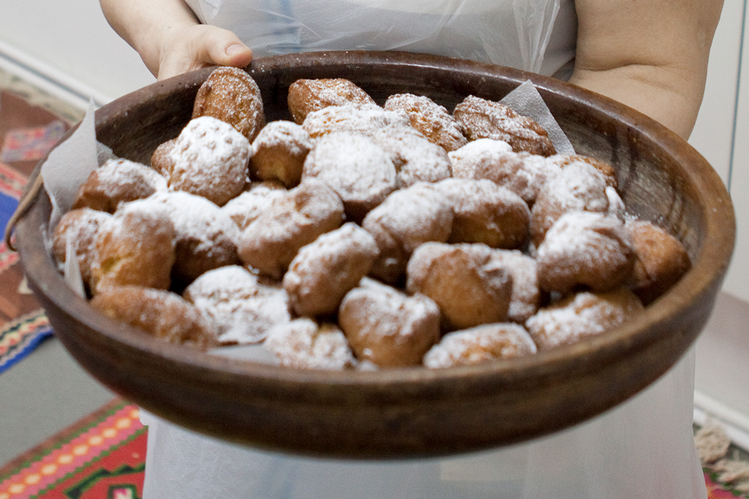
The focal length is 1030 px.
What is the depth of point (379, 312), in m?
0.588
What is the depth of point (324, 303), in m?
0.611
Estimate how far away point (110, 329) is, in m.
0.547
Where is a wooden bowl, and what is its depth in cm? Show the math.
Pixel: (409, 392)
Edge pixels: (53, 324), (729, 256)
Size in the image = √((729 - 53)² + (324 - 256)²) = 679 px
Actual size ≈ 36.7 cm
Distance from the camera = focal length × actual size / size in the image = 1030 × 36.7 / 679 = 55.7 cm
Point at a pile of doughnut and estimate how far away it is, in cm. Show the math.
Pixel: (363, 233)
Edge pixels: (62, 220), (682, 247)
Size in the image = √((682 - 62)² + (247 - 220)²) = 621 px
Actual size ≈ 39.2 cm
Distance from the camera = focal length × actual size / size in the image = 1030 × 39.2 / 621 = 65.0 cm
